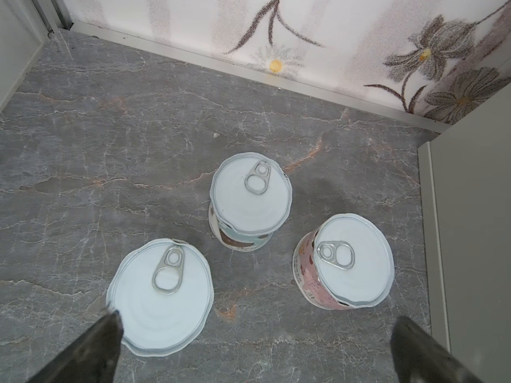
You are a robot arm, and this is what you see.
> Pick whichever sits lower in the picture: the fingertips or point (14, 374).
point (14, 374)
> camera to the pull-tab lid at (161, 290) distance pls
approx. 19.9 centimetres
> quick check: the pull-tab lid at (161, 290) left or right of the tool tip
left
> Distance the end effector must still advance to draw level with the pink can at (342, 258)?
approx. 11.7 centimetres
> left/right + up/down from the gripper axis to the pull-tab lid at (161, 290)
6.7 centimetres left; 7.4 centimetres down
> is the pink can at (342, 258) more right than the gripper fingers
yes
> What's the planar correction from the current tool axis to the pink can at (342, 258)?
7.8 centimetres right; 8.1 centimetres down
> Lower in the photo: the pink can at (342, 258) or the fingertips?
the fingertips
